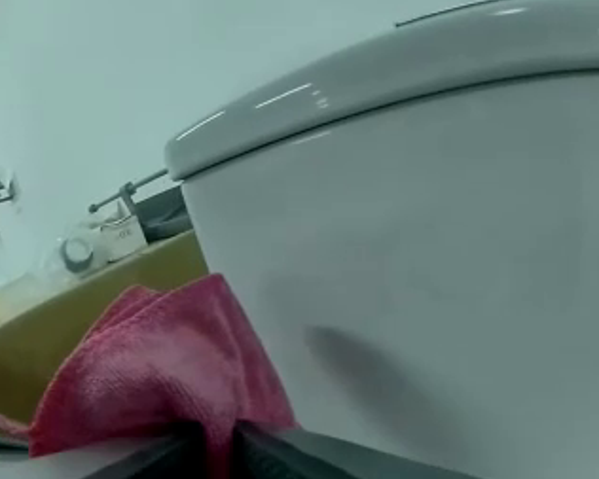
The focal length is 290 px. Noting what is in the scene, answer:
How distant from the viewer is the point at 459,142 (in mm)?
95

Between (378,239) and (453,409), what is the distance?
3.69 inches

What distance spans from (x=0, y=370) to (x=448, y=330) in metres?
0.271

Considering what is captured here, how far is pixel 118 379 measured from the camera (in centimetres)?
7.5

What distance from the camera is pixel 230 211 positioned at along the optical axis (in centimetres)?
14.9

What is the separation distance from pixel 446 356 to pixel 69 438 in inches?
6.07

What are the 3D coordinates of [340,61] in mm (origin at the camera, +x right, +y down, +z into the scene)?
(17, -64, 100)

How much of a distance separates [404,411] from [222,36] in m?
0.429

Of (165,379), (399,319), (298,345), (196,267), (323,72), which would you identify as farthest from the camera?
(196,267)

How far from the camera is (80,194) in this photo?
603mm

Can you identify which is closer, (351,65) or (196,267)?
(351,65)

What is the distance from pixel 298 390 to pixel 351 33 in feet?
1.090

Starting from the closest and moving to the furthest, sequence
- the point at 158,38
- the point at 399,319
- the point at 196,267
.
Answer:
the point at 399,319, the point at 196,267, the point at 158,38

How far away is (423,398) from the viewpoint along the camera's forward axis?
0.131m

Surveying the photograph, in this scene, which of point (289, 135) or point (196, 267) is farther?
point (196, 267)

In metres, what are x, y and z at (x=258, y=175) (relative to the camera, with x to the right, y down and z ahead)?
(-0.018, -0.030, 0.133)

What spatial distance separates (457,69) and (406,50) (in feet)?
0.056

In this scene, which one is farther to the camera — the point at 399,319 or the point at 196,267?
the point at 196,267

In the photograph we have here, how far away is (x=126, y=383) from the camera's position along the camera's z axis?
2.98 inches

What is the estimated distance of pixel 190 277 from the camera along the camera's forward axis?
0.283 metres

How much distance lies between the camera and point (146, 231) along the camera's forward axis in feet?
1.207

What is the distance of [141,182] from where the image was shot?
36.7cm

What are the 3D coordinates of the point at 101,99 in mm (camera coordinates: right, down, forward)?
(-374, -298, 462)
